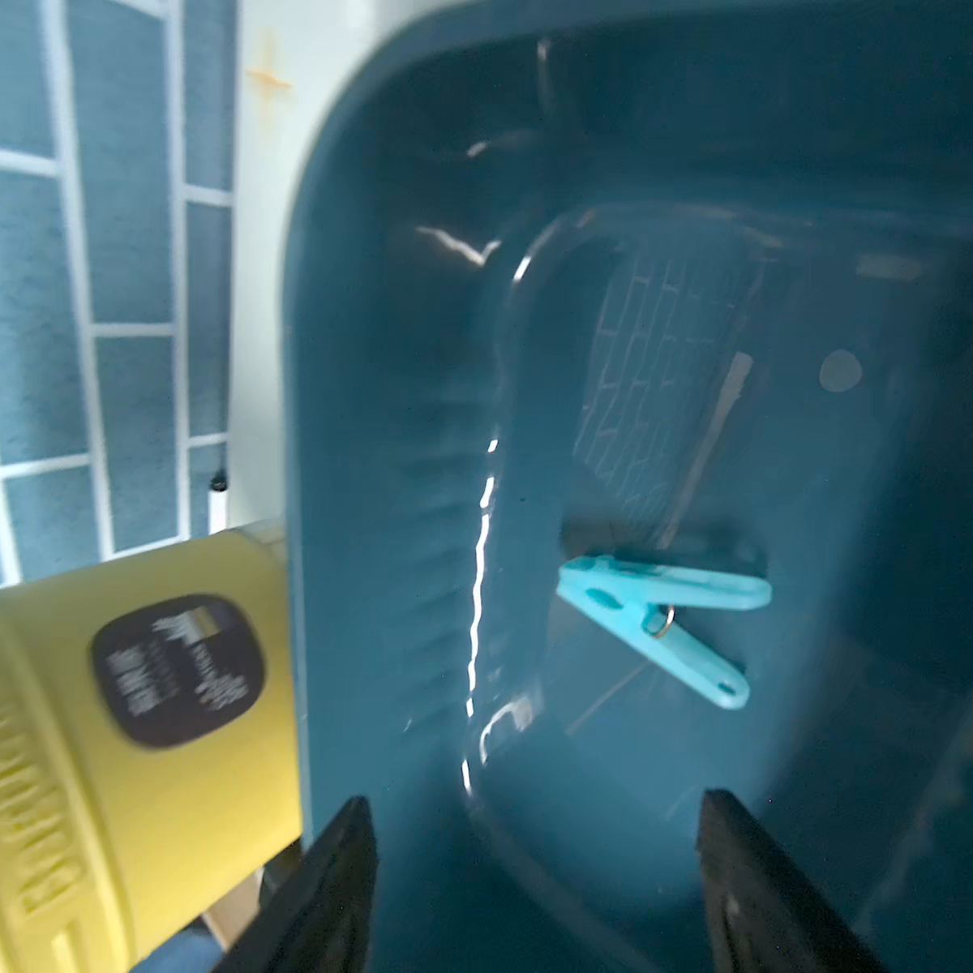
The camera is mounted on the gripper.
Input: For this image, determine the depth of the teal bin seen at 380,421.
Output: 14.4 cm
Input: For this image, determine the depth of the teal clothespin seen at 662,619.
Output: 14.9 cm
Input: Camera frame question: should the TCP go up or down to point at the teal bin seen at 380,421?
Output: up
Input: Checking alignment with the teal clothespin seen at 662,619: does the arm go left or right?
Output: right
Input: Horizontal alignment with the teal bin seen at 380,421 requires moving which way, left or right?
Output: left
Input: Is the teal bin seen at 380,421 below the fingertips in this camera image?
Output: no
